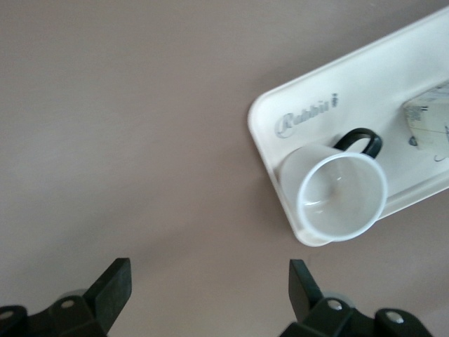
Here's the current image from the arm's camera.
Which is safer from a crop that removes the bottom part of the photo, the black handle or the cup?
The black handle
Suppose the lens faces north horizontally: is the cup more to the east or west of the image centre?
East
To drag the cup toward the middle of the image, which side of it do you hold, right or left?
Left
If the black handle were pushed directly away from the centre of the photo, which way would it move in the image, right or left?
Right
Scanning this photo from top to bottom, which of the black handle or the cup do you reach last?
The cup
